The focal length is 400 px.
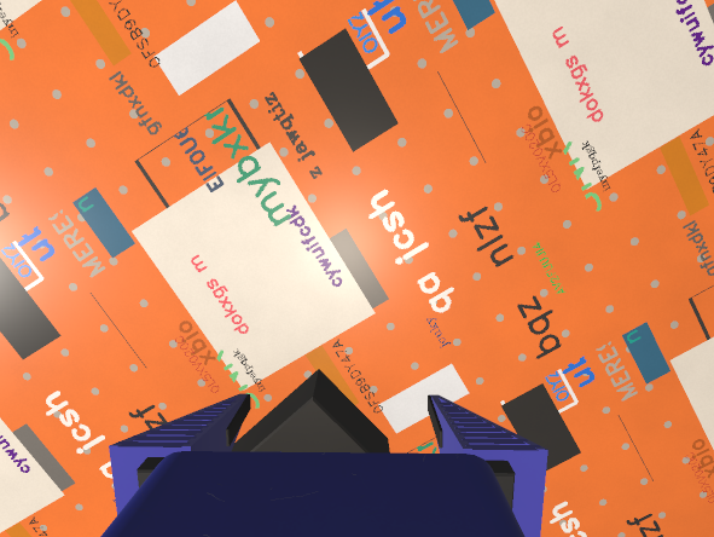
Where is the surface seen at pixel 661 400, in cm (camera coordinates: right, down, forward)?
(13.3, 5.8, 17.3)

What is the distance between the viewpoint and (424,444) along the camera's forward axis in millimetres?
176

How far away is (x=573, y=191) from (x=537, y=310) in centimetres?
4.9

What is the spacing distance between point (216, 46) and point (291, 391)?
13.9cm

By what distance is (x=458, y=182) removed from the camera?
0.518 ft

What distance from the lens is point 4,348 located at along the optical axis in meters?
0.167

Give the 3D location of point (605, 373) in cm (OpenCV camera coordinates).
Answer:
(10.7, 4.5, 17.1)

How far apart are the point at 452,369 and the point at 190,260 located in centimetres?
11.8

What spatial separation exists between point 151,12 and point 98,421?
0.166 meters

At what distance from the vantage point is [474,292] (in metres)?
0.165

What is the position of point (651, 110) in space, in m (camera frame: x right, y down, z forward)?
(0.113, -0.060, 0.154)

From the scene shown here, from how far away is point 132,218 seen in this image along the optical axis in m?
0.159

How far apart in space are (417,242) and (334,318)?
0.046m

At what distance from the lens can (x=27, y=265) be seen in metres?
0.162

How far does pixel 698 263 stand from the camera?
164 millimetres

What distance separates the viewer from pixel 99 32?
0.487 ft

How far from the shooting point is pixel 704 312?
167mm

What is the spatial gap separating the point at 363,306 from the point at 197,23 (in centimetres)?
12.3
